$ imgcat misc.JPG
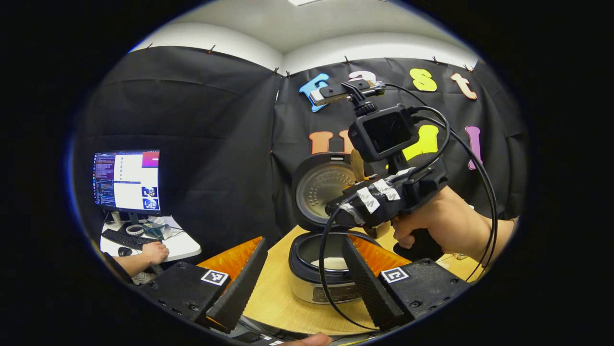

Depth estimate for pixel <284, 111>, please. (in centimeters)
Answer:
101.3 cm
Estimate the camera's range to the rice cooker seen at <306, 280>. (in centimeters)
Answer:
19.9 cm
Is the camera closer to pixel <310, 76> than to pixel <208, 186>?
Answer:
no
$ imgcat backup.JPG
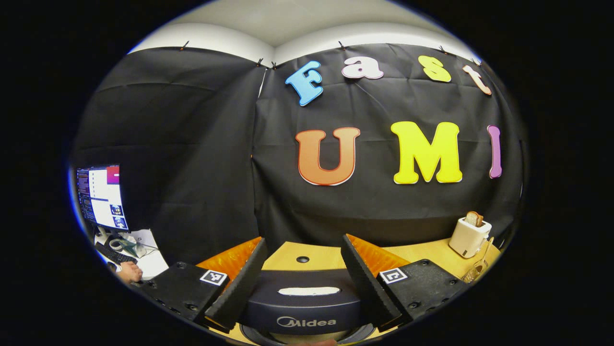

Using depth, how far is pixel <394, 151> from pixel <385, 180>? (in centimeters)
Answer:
14.0 cm
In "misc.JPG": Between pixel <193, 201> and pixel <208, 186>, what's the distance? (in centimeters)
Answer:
13.7 cm
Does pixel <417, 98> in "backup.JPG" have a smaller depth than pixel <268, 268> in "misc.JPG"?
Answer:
no
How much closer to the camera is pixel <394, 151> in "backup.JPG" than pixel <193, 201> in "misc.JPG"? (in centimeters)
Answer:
11.0 cm
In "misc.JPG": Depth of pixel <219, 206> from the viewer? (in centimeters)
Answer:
76.3 cm
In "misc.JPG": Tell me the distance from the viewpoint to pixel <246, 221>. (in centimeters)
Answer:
88.0 cm
